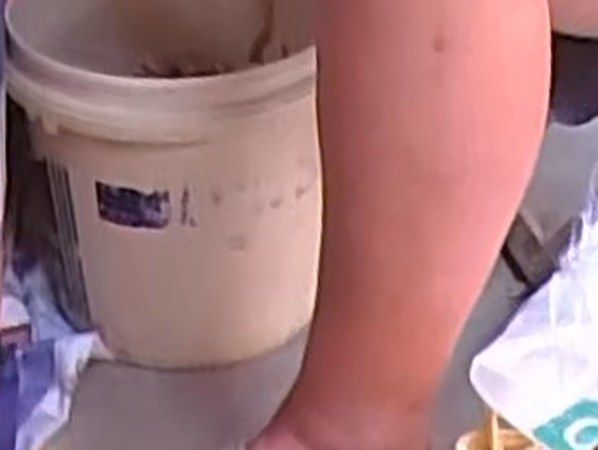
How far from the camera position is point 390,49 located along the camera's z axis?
685mm

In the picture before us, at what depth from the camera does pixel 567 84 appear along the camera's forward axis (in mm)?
904

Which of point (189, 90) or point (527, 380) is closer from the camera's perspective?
point (527, 380)

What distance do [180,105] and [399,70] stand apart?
24.0cm

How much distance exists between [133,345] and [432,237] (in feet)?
1.154

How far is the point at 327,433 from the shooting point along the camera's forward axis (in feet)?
2.726

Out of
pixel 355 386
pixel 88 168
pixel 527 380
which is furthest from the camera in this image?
pixel 88 168

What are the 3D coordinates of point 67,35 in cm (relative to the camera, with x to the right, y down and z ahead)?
(-18.3, -14.9, 105.2)

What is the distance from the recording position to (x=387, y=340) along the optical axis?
0.809 m

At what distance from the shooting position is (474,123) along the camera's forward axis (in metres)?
0.730

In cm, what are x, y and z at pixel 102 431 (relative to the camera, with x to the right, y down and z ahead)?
(-15.0, 15.7, 99.7)

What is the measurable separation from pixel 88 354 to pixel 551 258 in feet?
1.319

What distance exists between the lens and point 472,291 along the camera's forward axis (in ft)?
2.734

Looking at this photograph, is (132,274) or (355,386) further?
(132,274)

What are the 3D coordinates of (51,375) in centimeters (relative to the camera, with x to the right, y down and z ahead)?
(-18.9, 11.4, 100.0)

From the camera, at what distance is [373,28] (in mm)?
680

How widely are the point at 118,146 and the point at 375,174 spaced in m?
0.249

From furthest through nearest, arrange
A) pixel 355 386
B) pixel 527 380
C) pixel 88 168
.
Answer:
pixel 88 168 → pixel 355 386 → pixel 527 380

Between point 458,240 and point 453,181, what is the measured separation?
5.8 cm

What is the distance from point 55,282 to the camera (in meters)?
1.050

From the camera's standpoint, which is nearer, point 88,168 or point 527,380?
point 527,380

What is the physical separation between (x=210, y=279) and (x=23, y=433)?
180 mm

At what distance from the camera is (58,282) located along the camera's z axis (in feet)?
3.432
